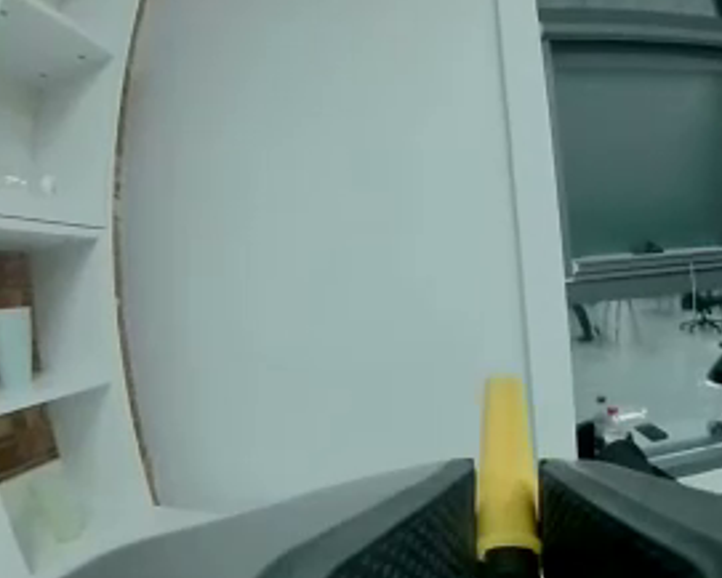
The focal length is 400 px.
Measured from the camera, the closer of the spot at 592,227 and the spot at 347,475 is the spot at 347,475.
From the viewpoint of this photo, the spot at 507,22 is 81.5 cm away.
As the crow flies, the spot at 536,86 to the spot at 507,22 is 18.9 cm.
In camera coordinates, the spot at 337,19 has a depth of 95.0 cm.
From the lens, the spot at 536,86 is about 79.8 cm away.
